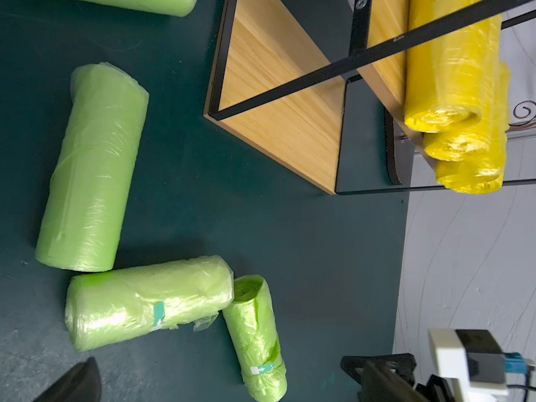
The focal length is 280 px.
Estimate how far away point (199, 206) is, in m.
0.302
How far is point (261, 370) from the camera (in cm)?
30.4
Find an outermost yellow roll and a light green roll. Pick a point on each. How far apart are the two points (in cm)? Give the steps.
Outermost yellow roll: pixel (445, 64), depth ~ 19.3 cm
Light green roll: pixel (121, 304), depth ~ 20.4 cm
Offset across the image ~ 28.0 cm
Depth offset = 20.4 - 19.3 = 1.1 cm
Straight-line distance = sqrt(offset across the image**2 + depth offset**2) = sqrt(28.0**2 + 1.1**2) = 28.0 cm
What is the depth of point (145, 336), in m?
0.263
